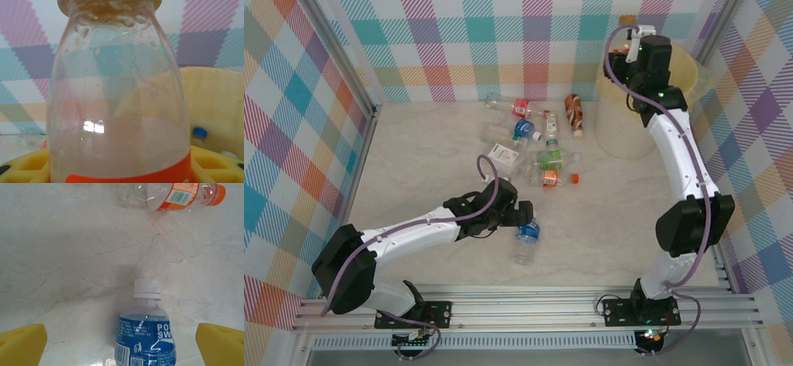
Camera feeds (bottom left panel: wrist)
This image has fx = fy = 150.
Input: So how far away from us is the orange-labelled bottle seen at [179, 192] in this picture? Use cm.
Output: 17.9
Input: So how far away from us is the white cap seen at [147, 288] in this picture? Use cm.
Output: 16.1
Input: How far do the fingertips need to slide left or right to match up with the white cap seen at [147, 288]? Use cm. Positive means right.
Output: 2.9
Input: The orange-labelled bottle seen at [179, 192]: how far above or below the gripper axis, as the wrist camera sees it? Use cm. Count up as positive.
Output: 8.3
